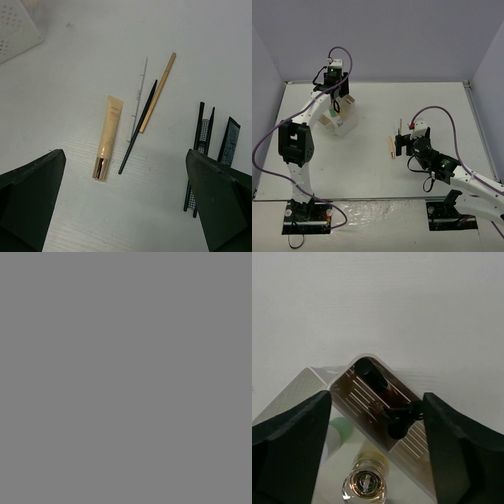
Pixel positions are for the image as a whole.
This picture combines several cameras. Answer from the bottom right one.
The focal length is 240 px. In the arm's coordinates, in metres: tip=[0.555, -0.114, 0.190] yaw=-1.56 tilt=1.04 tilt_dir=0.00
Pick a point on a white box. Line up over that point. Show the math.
White box: at (292, 397)
Spot straight below the gripper: (377, 398)
Error right in the image ≈ -0.081 m
Error up in the image ≈ 0.003 m
Image right, in the arm's axes = (cos(yaw), sin(yaw)) = (cos(-1.56), sin(-1.56)) = (0.011, -1.000)
Image up, in the arm's axes = (-sin(yaw), cos(yaw)) = (1.000, 0.011)
Move = error right × image right + error up × image up = -0.081 × (0.011, -1.000) + 0.003 × (1.000, 0.011) = (0.002, 0.081) m
Goal = tip + move = (0.555, -0.114) + (0.002, 0.081) = (0.557, -0.033) m
Length of the move = √(0.002² + 0.081²) = 0.081 m
Lined up to begin with (within 0.02 m)? 0.081 ≥ 0.02, so no
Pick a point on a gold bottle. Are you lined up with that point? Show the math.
Gold bottle: at (365, 486)
Spot straight below the gripper: (377, 398)
Error right in the image ≈ -0.010 m
Error up in the image ≈ -0.071 m
Image right, in the arm's axes = (cos(yaw), sin(yaw)) = (cos(-1.56), sin(-1.56)) = (0.011, -1.000)
Image up, in the arm's axes = (-sin(yaw), cos(yaw)) = (1.000, 0.011)
Move = error right × image right + error up × image up = -0.010 × (0.011, -1.000) + (-0.071) × (1.000, 0.011) = (-0.071, 0.009) m
Goal = tip + move = (0.555, -0.114) + (-0.071, 0.009) = (0.484, -0.105) m
Length of the move = √((-0.071)² + 0.009²) = 0.072 m
Lined up (within 0.02 m)? 0.072 ≥ 0.02, so no
